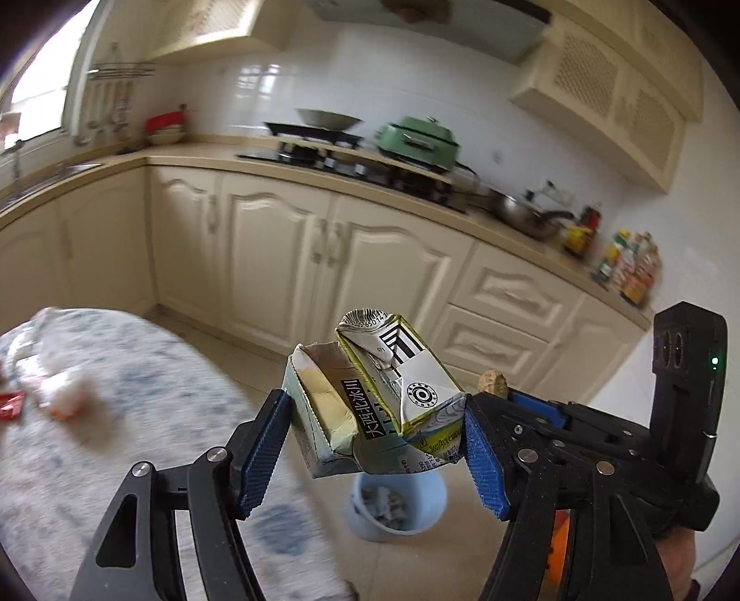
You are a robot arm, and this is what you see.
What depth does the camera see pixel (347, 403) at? 10.1 cm.
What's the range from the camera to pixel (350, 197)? It's about 72.3 cm away.
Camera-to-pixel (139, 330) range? Its depth is about 25.4 cm.
